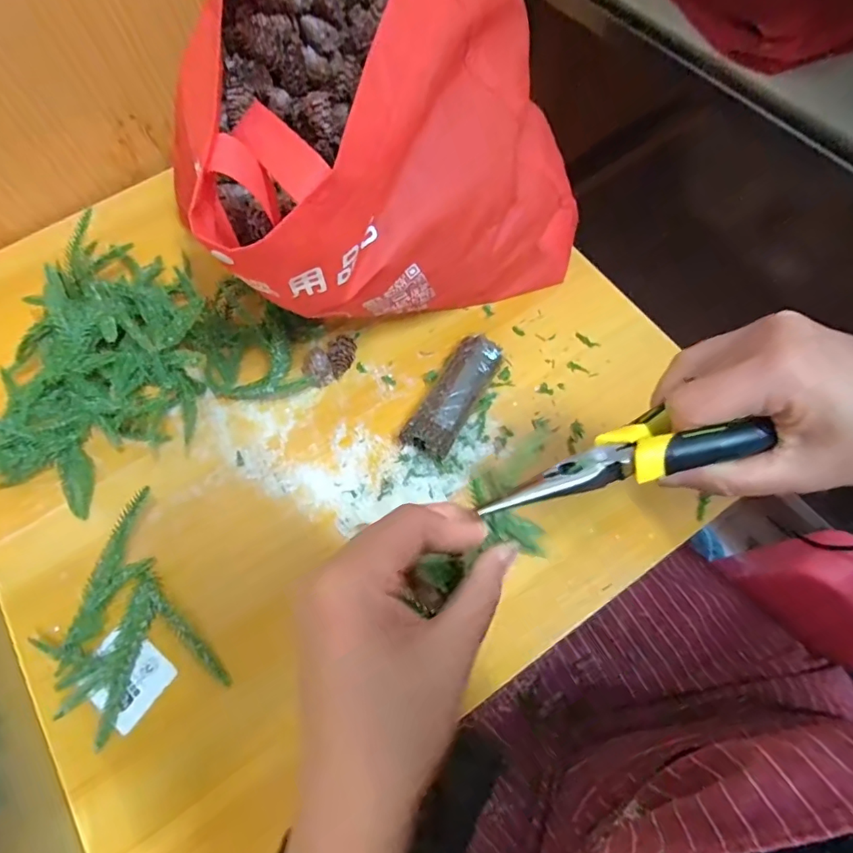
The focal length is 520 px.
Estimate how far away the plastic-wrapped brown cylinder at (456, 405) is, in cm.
41.7
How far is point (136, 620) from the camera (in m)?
0.340
